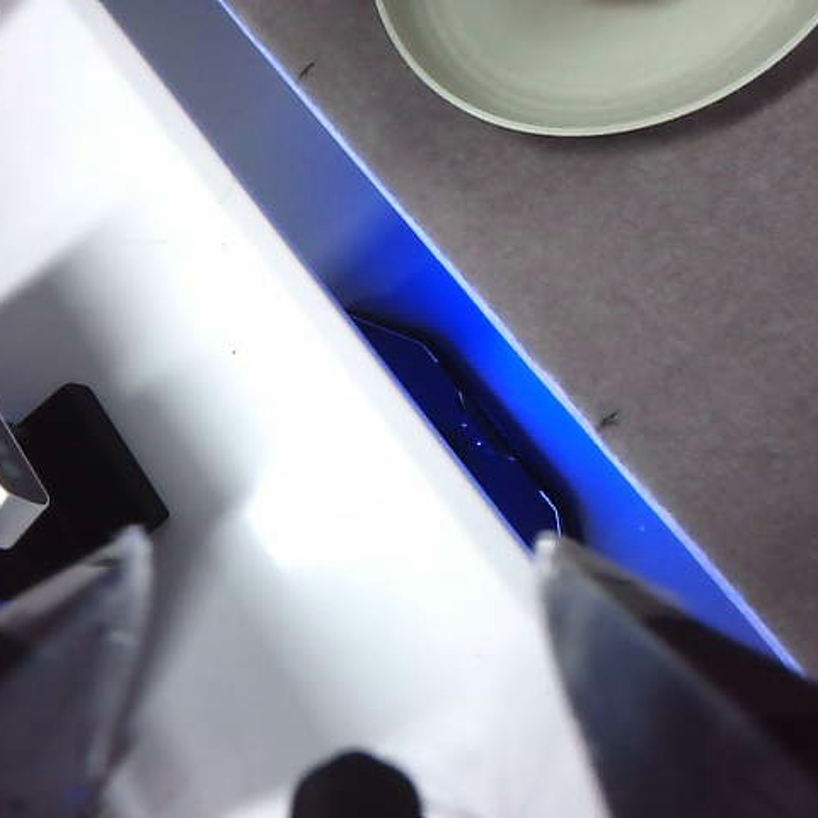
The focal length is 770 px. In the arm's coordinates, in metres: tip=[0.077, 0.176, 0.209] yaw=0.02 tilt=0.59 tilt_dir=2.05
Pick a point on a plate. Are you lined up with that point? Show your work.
Plate: at (537, 67)
Going straight down, the gripper lands at: (472, 540)
Offset right in the picture ≈ 0.031 m
Offset up in the picture ≈ 0.203 m
Picture right, in the arm's axes = (cos(yaw), sin(yaw)) = (cos(0.02), sin(0.02)) = (1.000, 0.020)
Picture up, in the arm's axes = (-sin(yaw), cos(yaw)) = (-0.020, 1.000)
Move = offset right × picture right + offset up × picture up = 0.031 × (1.000, 0.020) + 0.203 × (-0.020, 1.000) = (0.027, 0.204) m
Target = tip + move = (0.077, 0.176) + (0.027, 0.204) = (0.104, 0.380) m
Distance to move = √(0.027² + 0.204²) = 0.206 m
Lined up (within 0.02 m)? 0.206 ≥ 0.02, so no
